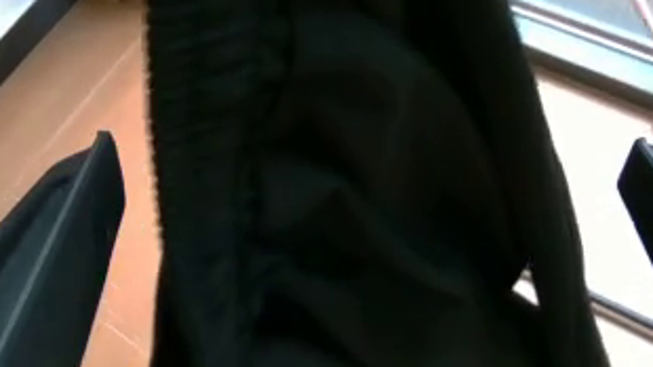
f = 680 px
depth of the point at (643, 334)
(Unit: m)

1.16 metres

Quick one: depth of the point at (123, 277)? (Unit: m)

1.42 metres

depth from camera for the point at (60, 13)
(Unit: m)

1.83 metres

How far does the point at (47, 68) lie from the point of view of this shot? (Unit: m)

1.76 metres

How far into the scene is the point at (49, 117), counting from the camera? (Unit: m)

1.67 metres

Which lies at the greater depth: the point at (565, 49) or the point at (70, 3)?

the point at (70, 3)

How far is the point at (123, 277) to the point at (49, 117)? (Unit: m)

0.51 metres

